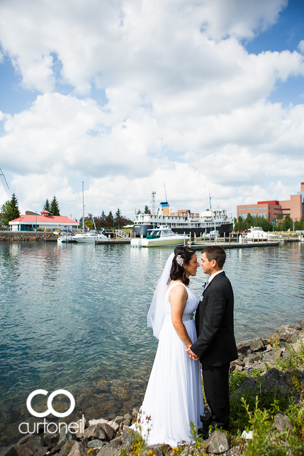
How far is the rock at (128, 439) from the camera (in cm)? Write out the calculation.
Edge pixels: (127, 428), (127, 453)
Actual span ≈ 31.8 cm
Span in pixels = 453 − 428 = 25 px
Focal length ≈ 270 px
Distance from the camera = focal length × actual span ÷ span in pixels = 270 × 31.8 ÷ 25 = 343.4 cm
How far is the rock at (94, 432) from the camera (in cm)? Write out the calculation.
Edge pixels: (83, 434), (105, 434)
Actual span ≈ 31.8 cm
Span in pixels = 105 − 83 = 22 px
Distance from the camera = focal length × actual span ÷ span in pixels = 270 × 31.8 ÷ 22 = 390.3 cm
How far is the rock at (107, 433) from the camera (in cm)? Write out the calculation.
Edge pixels: (99, 423), (109, 441)
Actual span ≈ 29.4 cm
Span in pixels = √((109 − 99)² + (441 − 423)²) = 21 px
Distance from the camera = focal length × actual span ÷ span in pixels = 270 × 29.4 ÷ 21 = 378.0 cm
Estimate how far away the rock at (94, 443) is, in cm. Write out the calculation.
Edge pixels: (86, 444), (104, 443)
Actual span ≈ 24.3 cm
Span in pixels = √((104 − 86)² + (444 − 443)²) = 18 px
Distance from the camera = focal length × actual span ÷ span in pixels = 270 × 24.3 ÷ 18 = 364.5 cm
